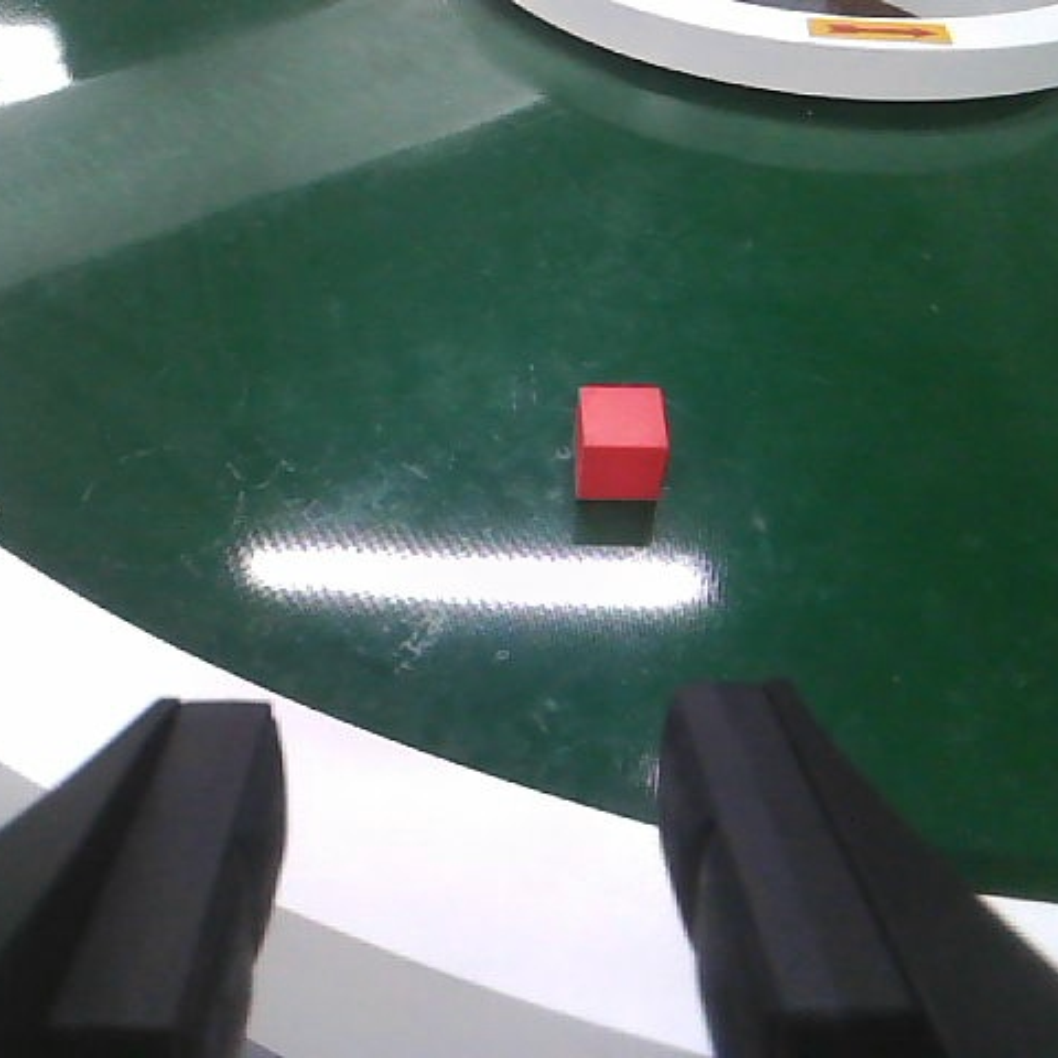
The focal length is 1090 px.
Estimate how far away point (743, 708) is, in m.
0.106
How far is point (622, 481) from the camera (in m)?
0.449
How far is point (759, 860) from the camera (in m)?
0.087
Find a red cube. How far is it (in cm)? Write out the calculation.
Location: (622, 428)
Edge pixels: (622, 386), (622, 499)
Size in pixels = 499 - 386 = 113 px
Actual size ≈ 4.7 cm
Depth = focal length × actual size / size in pixels = 1090 × 4.7 / 113 = 45.3 cm
